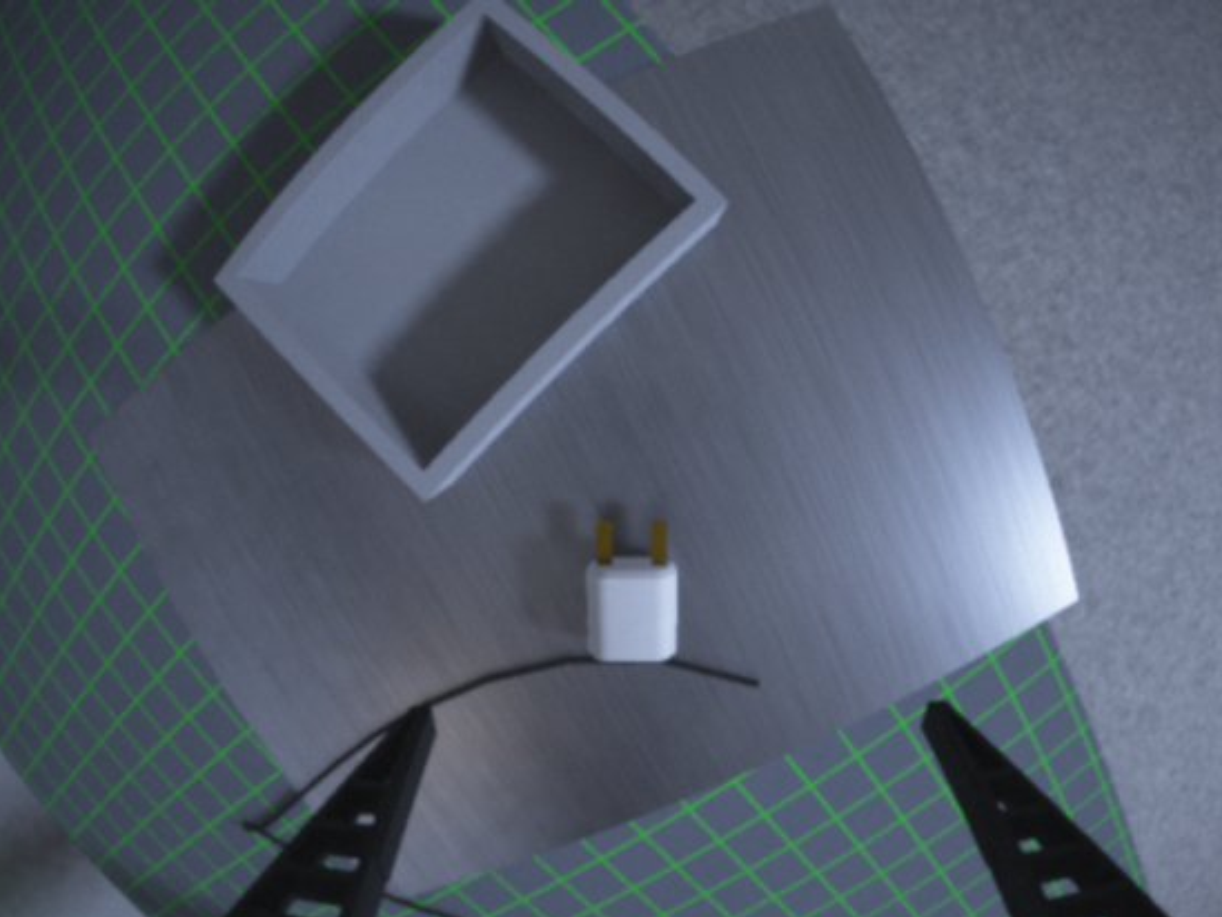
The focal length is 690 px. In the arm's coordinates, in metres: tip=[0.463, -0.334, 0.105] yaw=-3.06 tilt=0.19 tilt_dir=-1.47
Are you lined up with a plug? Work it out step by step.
Plug: at (631, 599)
Where the gripper would land: (658, 527)
Offset right in the picture ≈ -0.011 m
Offset up in the picture ≈ -0.027 m
Picture right, in the arm's axes = (cos(yaw), sin(yaw)) = (cos(-3.06), sin(-3.06)) = (-0.997, -0.082)
Picture up, in the arm's axes = (-sin(yaw), cos(yaw)) = (0.082, -0.997)
Move = offset right * picture right + offset up * picture up = -0.011 * (-0.997, -0.082) + (-0.027) * (0.082, -0.997) = (0.009, 0.028) m
Target = tip + move = (0.463, -0.334) + (0.009, 0.028) = (0.472, -0.306) m
Distance to move = sqrt(0.009^2 + 0.028^2) = 0.029 m
Lined up (within 0.02 m)? 0.029 >= 0.02, so no
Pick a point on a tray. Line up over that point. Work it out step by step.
Tray: at (464, 241)
Where the gripper would land: (658, 527)
Offset right in the picture ≈ -0.079 m
Offset up in the picture ≈ 0.118 m
Picture right, in the arm's axes = (cos(yaw), sin(yaw)) = (cos(-3.06), sin(-3.06)) = (-0.997, -0.082)
Picture up, in the arm's axes = (-sin(yaw), cos(yaw)) = (0.082, -0.997)
Move = offset right * picture right + offset up * picture up = -0.079 * (-0.997, -0.082) + 0.118 * (0.082, -0.997) = (0.088, -0.111) m
Target = tip + move = (0.463, -0.334) + (0.088, -0.111) = (0.551, -0.445) m
Distance to move = sqrt(0.088^2 + (-0.111)^2) = 0.142 m
Lined up before moving (within 0.02 m)? 0.142 >= 0.02, so no
